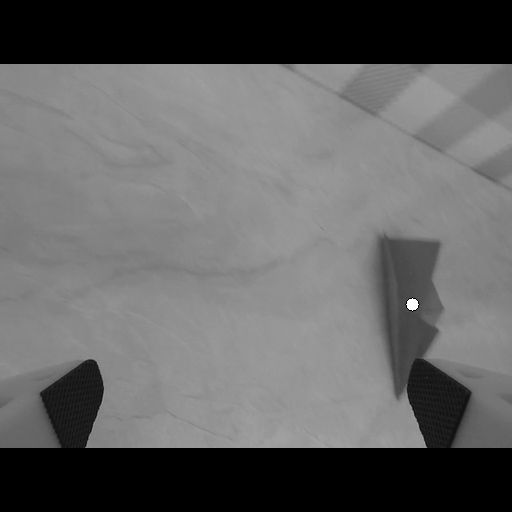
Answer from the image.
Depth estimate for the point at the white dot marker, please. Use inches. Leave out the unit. 14.7
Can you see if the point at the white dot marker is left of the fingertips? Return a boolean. false
